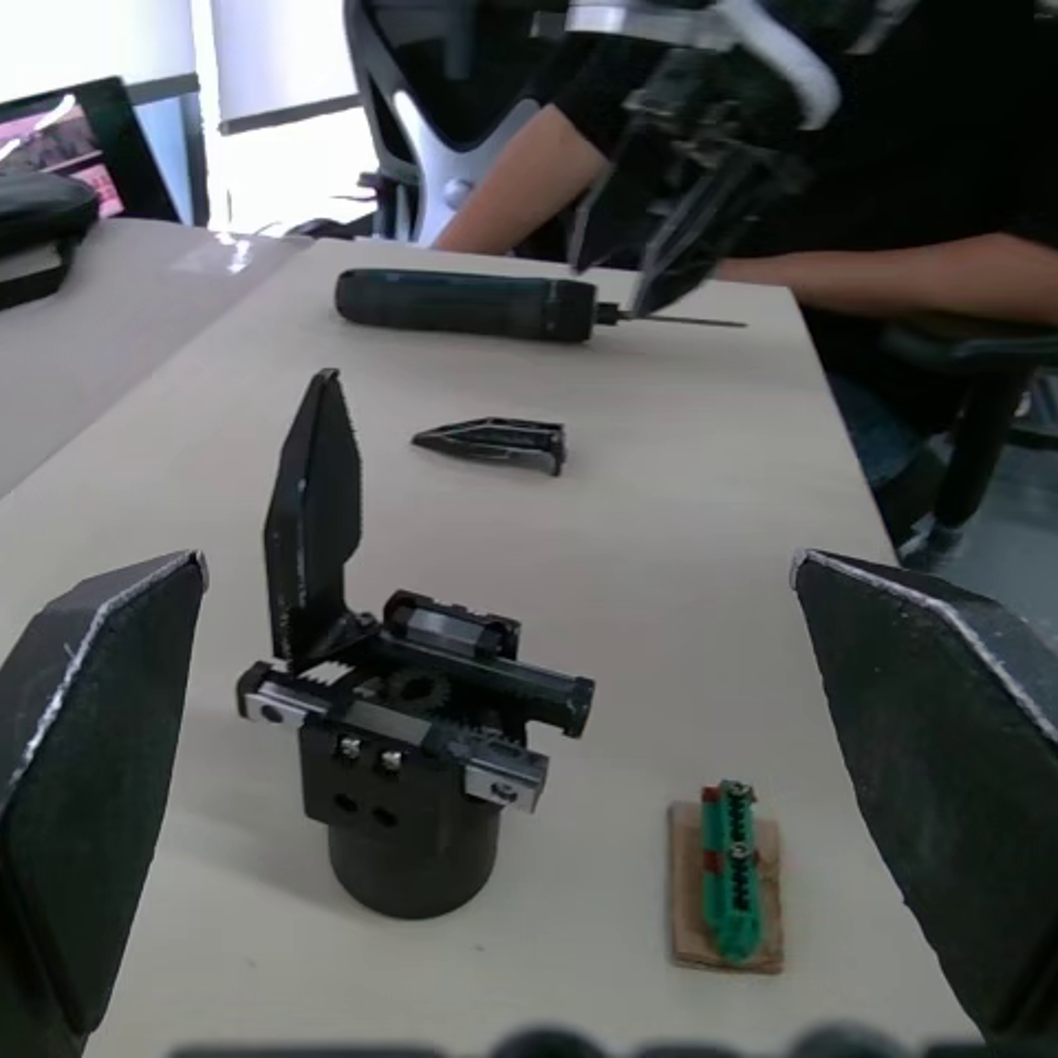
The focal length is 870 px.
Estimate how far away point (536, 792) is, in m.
0.193
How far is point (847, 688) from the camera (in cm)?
9.1
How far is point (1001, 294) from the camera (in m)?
0.778
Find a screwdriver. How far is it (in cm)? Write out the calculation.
Location: (538, 309)
Endpoints: (480, 332), (484, 275)
Size in pixels = √((484 - 480)² + (332 - 275)²) = 57 px
True size ≈ 3.6 cm
Depth = focal length × true size / size in pixels = 870 × 3.6 / 57 = 54.9 cm
